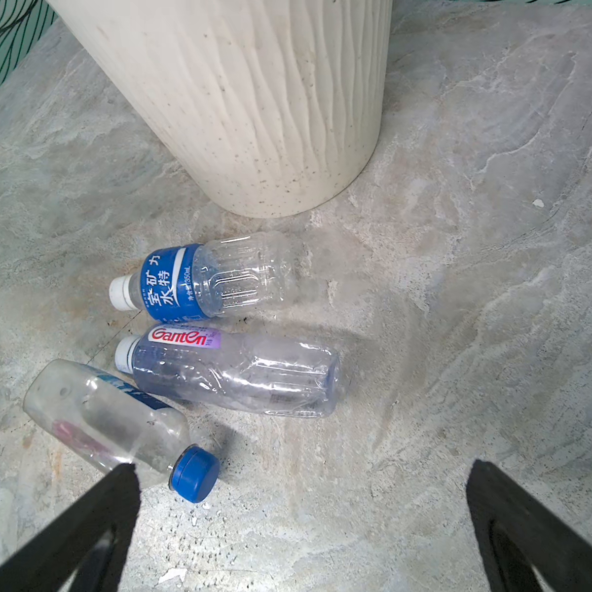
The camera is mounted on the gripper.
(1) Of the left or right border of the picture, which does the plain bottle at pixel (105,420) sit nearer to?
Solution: left
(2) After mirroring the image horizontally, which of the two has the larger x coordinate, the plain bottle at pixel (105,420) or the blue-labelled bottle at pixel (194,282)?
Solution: the plain bottle
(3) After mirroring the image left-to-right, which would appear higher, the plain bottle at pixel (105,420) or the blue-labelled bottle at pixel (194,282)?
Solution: the blue-labelled bottle
